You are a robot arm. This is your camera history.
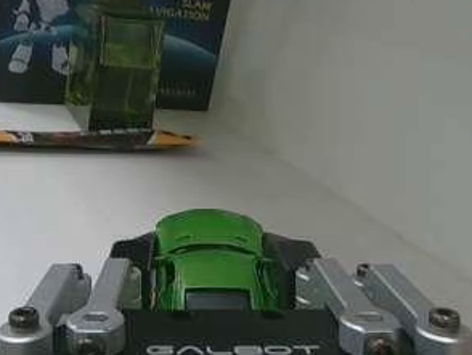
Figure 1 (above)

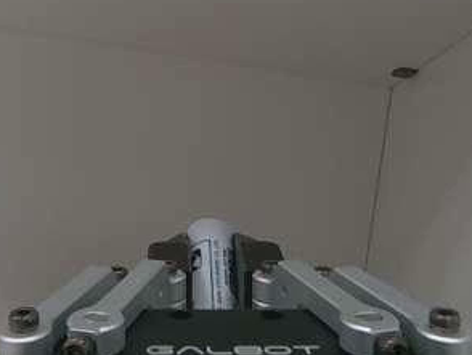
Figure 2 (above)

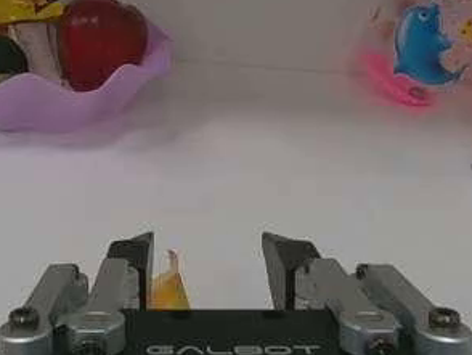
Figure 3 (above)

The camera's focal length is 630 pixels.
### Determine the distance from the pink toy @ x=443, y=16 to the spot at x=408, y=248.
Around 237 mm.

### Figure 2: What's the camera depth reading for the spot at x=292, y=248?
413 mm, roughly.

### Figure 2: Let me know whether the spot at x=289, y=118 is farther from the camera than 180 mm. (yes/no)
Yes.

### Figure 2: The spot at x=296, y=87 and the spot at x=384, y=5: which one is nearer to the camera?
The spot at x=384, y=5 is nearer.

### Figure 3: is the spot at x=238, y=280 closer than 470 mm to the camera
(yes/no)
Yes.

